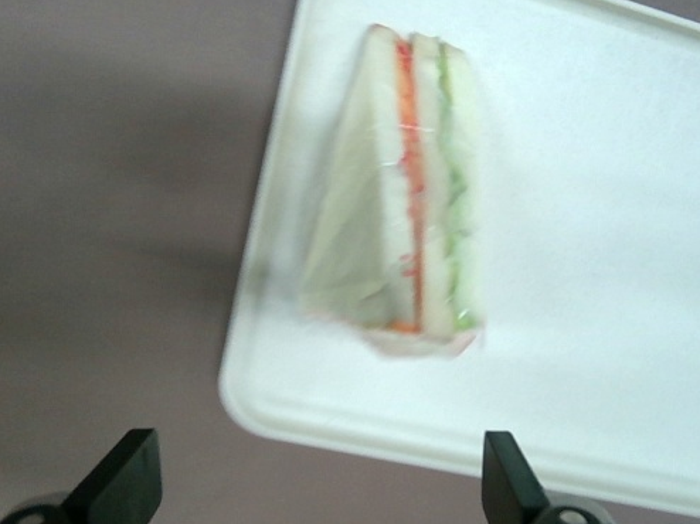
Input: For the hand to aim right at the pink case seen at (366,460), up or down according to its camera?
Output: This image doesn't seem to have a pink case in it.
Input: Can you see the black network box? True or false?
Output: false
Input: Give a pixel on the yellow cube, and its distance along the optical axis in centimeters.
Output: I can't tell, because I don't see any yellow cube.
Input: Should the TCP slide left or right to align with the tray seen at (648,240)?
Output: right
